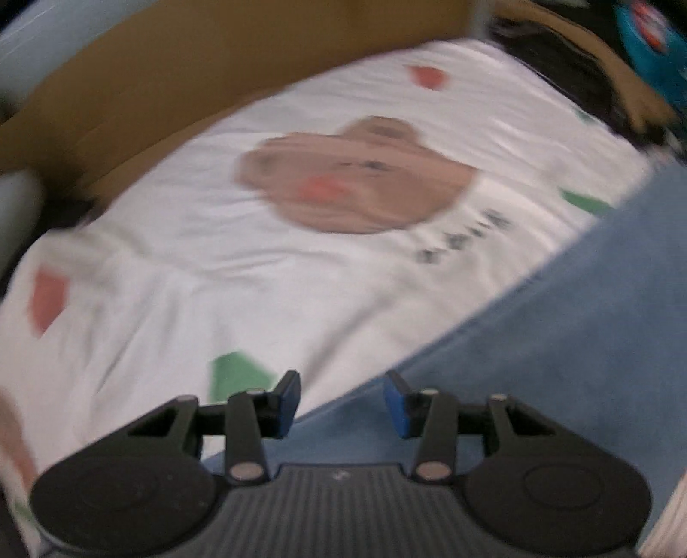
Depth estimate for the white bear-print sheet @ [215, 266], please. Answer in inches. 10.5 in
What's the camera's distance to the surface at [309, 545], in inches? 1.6 in
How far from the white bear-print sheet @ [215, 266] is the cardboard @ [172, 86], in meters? 0.317 m
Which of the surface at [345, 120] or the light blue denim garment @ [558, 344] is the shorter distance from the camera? The light blue denim garment @ [558, 344]
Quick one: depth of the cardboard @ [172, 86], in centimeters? 33.6 cm
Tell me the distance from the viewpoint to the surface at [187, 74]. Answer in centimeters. 33.1 cm
